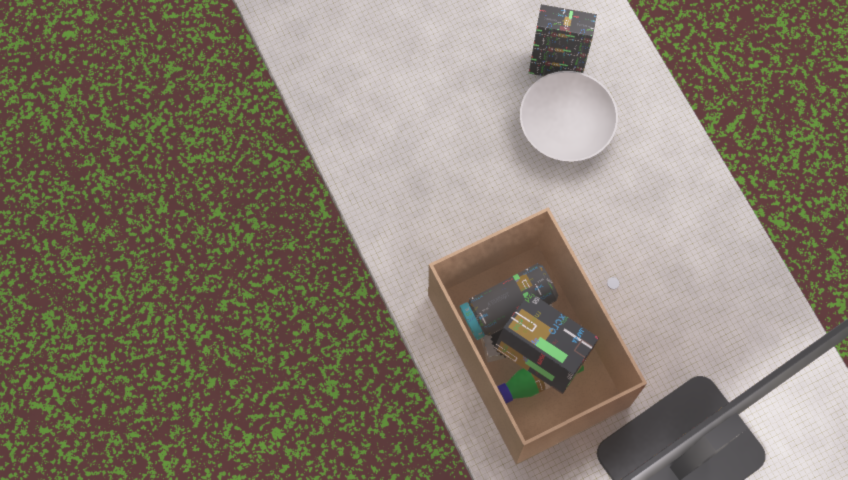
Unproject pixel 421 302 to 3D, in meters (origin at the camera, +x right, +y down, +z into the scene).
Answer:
(-0.004, 0.099, 2.188)

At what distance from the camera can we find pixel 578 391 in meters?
2.141

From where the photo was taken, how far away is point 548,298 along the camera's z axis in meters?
2.061

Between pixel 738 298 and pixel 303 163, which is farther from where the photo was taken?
pixel 303 163

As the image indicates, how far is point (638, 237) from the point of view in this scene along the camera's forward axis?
2223mm

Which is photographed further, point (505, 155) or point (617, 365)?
point (505, 155)

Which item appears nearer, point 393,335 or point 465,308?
point 465,308

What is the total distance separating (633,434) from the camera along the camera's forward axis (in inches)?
83.19

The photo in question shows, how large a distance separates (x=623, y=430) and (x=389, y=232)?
0.486 meters

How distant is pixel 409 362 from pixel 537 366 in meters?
1.156

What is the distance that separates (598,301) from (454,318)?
0.697 feet

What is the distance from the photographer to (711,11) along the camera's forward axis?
3.405 meters

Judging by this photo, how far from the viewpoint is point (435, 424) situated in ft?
10.104

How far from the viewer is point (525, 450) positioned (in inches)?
78.98

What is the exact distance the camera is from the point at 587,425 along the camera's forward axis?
2.091 metres

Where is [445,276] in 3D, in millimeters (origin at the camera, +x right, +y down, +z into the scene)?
(33, 56, 2118)

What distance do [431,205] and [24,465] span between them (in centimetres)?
132.8
